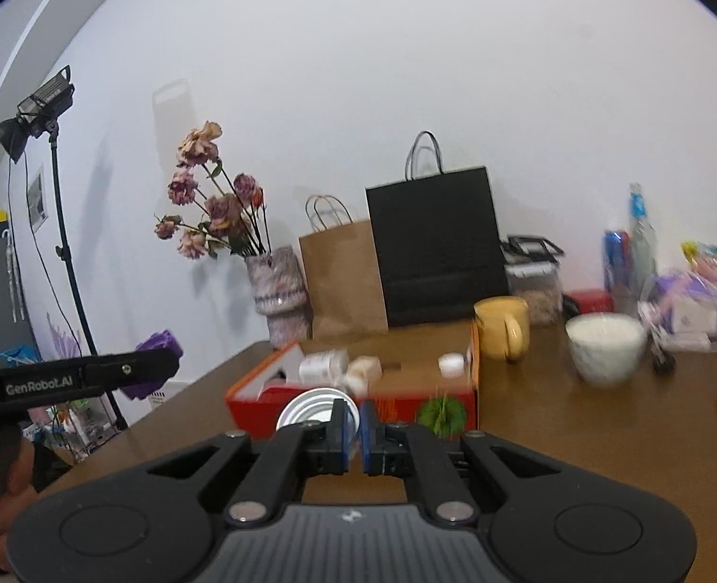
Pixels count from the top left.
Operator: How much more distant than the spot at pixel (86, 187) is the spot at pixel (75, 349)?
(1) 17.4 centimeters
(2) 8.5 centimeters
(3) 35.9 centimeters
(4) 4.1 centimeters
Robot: (3) 35.9 centimeters
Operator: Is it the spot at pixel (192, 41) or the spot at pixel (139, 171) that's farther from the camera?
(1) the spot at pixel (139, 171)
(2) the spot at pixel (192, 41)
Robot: (1) the spot at pixel (139, 171)
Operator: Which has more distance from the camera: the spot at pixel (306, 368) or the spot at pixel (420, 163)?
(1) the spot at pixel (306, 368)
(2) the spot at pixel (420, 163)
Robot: (2) the spot at pixel (420, 163)
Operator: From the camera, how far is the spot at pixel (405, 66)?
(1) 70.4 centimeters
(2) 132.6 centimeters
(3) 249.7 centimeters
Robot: (1) 70.4 centimeters
